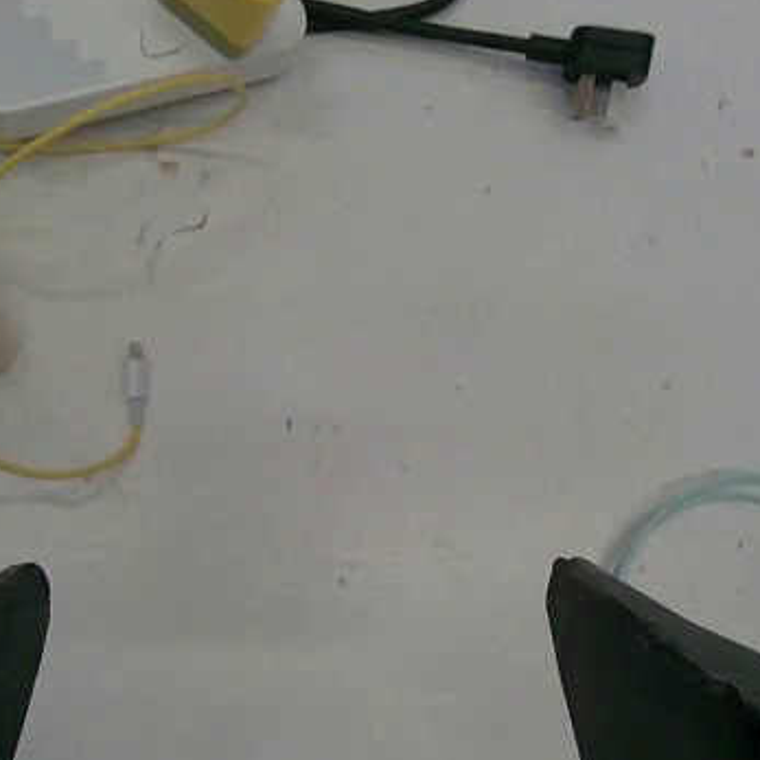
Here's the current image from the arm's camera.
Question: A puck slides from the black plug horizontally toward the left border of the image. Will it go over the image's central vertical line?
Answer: yes

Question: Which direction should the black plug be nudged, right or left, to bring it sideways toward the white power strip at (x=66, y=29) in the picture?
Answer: left

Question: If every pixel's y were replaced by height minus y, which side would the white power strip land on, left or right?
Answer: left

